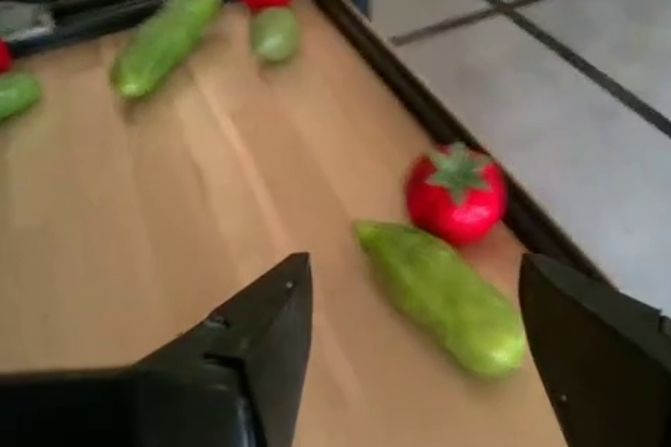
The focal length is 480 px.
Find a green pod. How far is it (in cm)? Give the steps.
Pixel: (438, 291)
Edges: (361, 222), (521, 363)
Size in pixels = √((521 − 361)² + (363 − 222)²) = 213 px
True size ≈ 13.0 cm
Distance = focal length × true size ÷ size in pixels = 480 × 13.0 ÷ 213 = 29.3 cm
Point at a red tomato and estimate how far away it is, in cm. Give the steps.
Pixel: (454, 188)
Edges: (412, 170), (501, 216)
Size in pixels = √((501 − 412)² + (216 − 170)²) = 100 px
True size ≈ 6.6 cm
Distance = focal length × true size ÷ size in pixels = 480 × 6.6 ÷ 100 = 31.7 cm
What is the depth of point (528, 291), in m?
0.100
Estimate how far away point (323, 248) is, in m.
0.350
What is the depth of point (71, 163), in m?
0.414
